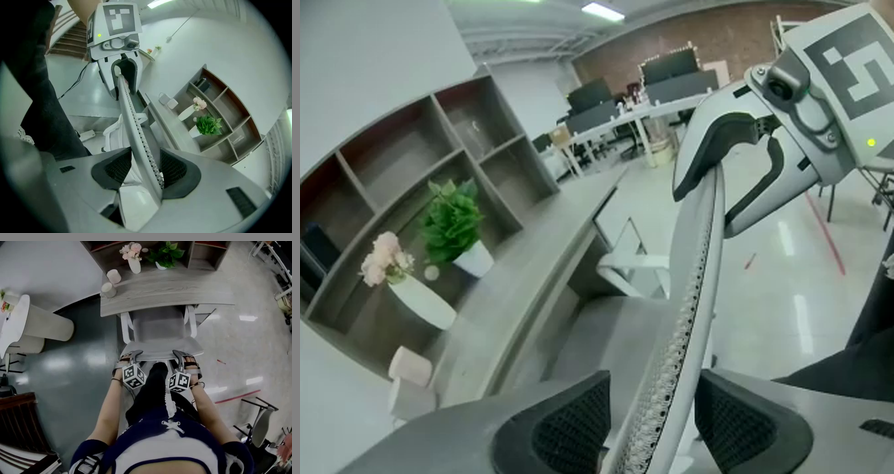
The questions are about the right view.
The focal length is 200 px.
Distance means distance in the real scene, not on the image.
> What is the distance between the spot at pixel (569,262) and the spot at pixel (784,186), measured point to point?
Roughly 473 mm.
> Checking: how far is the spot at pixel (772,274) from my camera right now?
Roughly 786 mm.
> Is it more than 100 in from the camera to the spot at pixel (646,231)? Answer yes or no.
No.
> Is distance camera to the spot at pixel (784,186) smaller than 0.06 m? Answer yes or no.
No.
